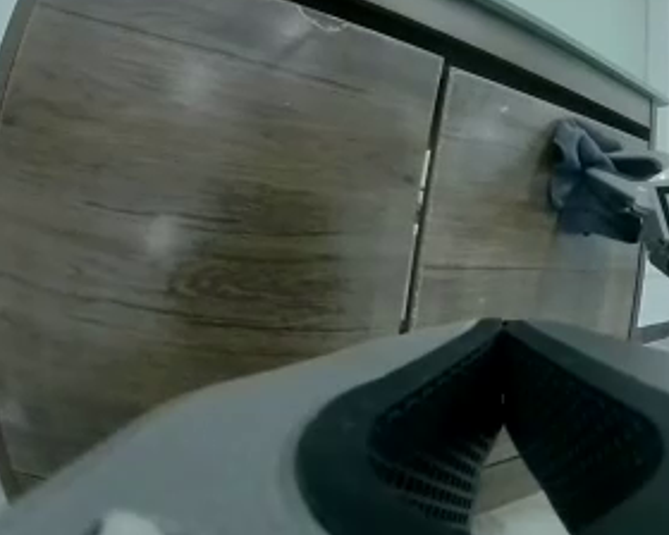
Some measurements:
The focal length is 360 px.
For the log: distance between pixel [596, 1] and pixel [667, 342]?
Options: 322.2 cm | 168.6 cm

168.6 cm

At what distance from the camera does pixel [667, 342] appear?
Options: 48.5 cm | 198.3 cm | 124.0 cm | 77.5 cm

124.0 cm

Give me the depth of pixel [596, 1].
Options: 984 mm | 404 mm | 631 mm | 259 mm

984 mm

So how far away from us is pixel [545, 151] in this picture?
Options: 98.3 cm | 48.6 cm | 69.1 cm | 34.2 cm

34.2 cm

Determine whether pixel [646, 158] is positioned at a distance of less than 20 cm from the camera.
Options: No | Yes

No

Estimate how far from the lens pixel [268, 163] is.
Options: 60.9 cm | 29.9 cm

29.9 cm

